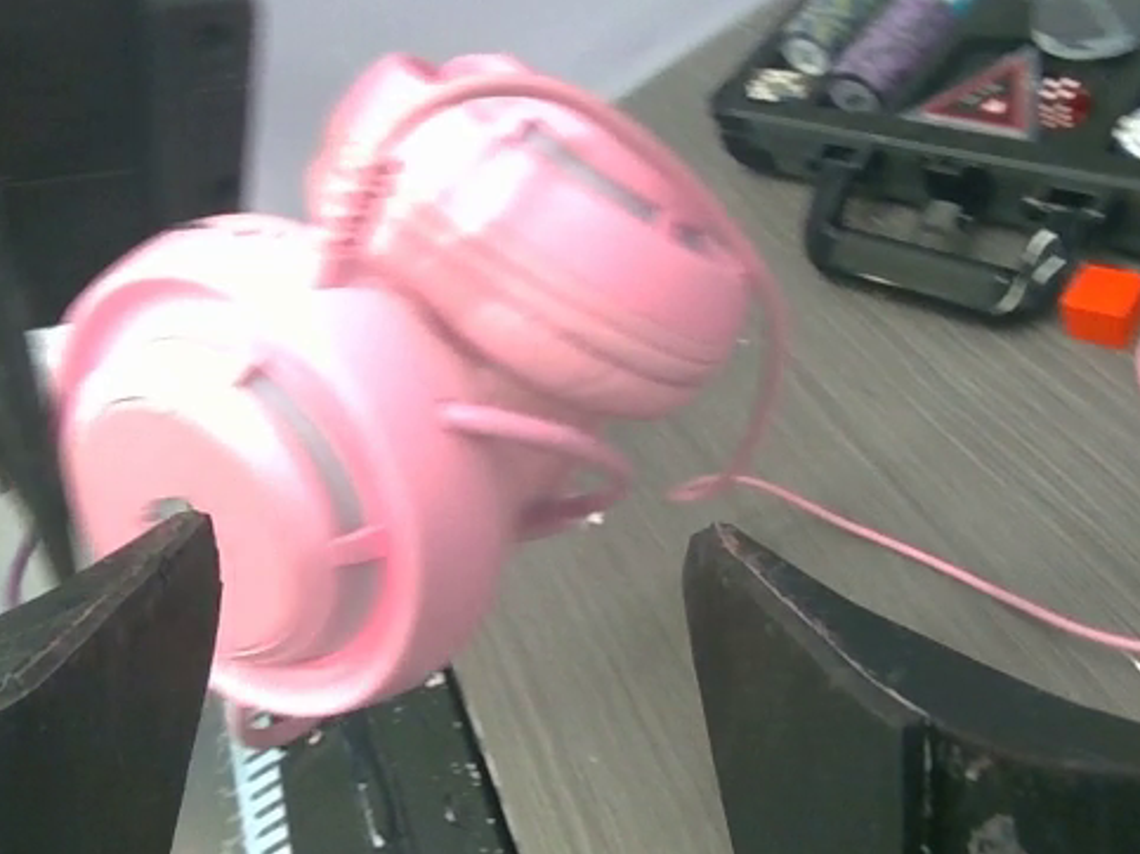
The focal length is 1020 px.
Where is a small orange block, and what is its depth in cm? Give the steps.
Location: (1103, 305)
Endpoints: (1099, 342), (1111, 268)
Size in the image = √((1111 − 1099)² + (342 − 268)²) = 75 px
True size ≈ 3.3 cm
Distance from the camera = focal length × true size ÷ size in the image = 1020 × 3.3 ÷ 75 = 44.9 cm
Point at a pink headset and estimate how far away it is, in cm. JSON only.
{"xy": [345, 380], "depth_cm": 16.9}
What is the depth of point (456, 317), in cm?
18.5
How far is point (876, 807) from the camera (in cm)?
8.0
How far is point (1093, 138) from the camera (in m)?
0.47
